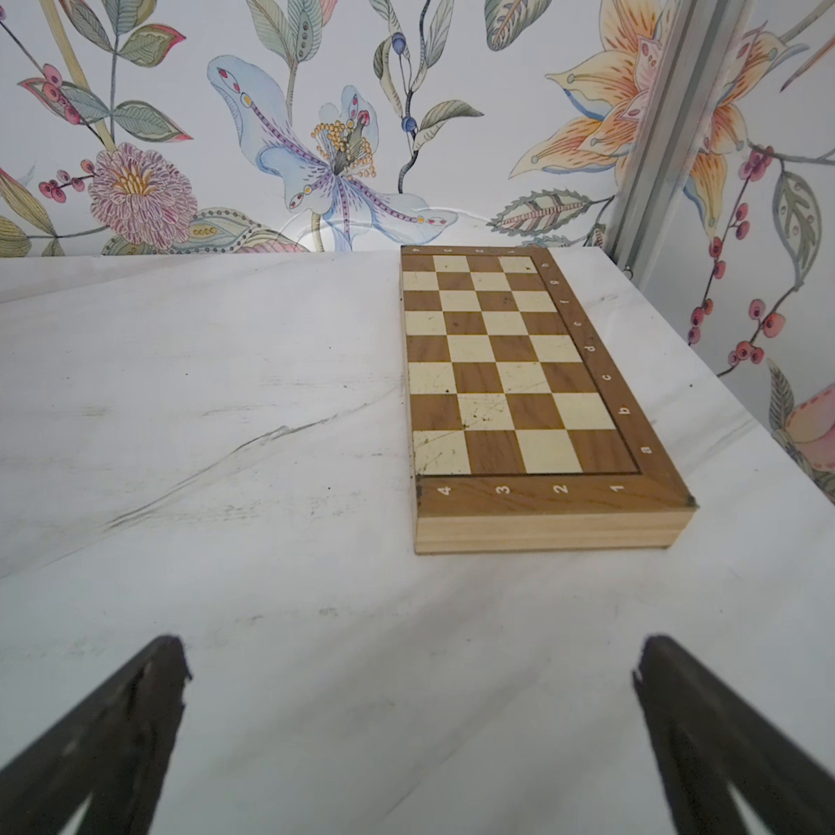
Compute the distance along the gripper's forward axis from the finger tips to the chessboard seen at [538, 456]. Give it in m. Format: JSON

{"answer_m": 0.123}

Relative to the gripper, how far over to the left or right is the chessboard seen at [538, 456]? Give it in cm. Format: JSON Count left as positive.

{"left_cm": -5.9}

